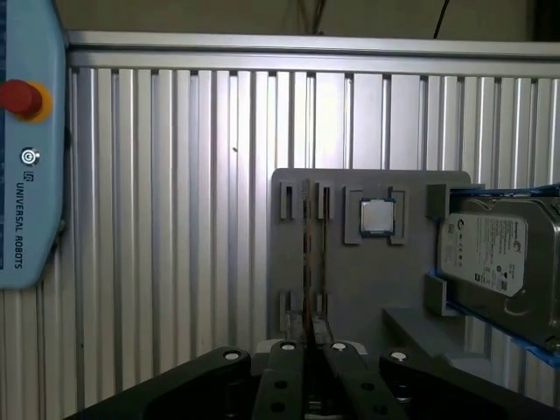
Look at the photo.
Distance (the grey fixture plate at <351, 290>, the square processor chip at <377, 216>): 3.2 in
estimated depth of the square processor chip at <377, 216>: 13.4 in
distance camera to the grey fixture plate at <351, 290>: 14.0 in
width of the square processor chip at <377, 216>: 1.3 in
